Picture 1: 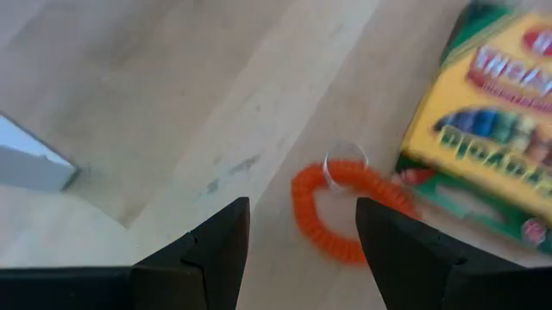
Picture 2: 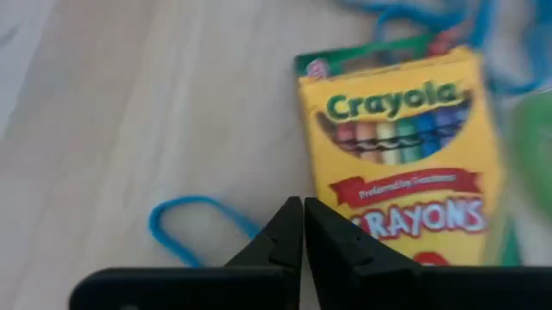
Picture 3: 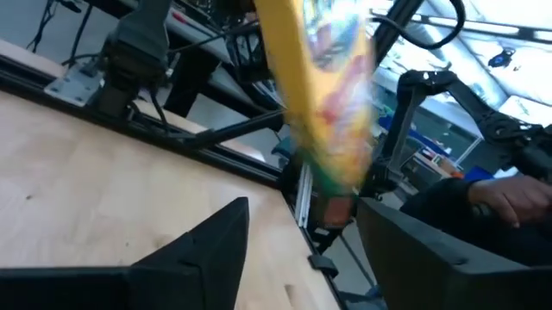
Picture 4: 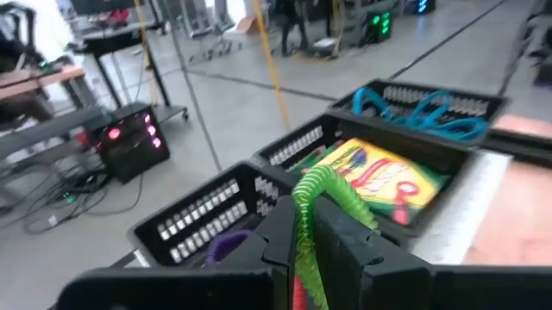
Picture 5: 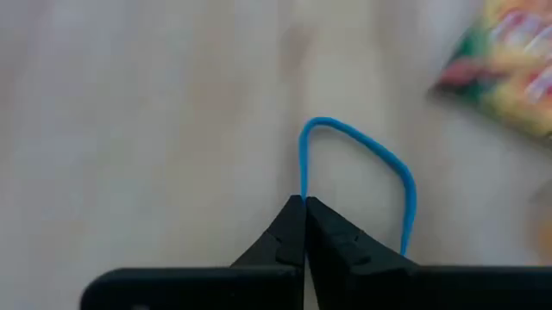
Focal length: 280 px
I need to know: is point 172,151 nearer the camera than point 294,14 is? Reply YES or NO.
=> YES
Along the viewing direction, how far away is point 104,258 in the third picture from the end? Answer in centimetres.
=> 26.0 centimetres
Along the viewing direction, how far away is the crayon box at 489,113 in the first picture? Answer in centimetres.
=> 13.0 centimetres
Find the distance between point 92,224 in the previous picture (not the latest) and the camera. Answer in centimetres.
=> 190.2 centimetres
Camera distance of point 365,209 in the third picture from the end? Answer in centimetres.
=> 9.9 centimetres
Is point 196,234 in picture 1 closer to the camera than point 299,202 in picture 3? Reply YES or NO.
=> YES
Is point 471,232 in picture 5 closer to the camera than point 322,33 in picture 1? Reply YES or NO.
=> YES
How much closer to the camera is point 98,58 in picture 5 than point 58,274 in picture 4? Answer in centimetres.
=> 144.3 centimetres
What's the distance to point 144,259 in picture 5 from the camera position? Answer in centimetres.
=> 11.1 centimetres
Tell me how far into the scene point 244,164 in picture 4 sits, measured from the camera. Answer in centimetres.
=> 24.8 centimetres
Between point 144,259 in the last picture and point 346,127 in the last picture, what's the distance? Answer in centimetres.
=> 10.0 centimetres
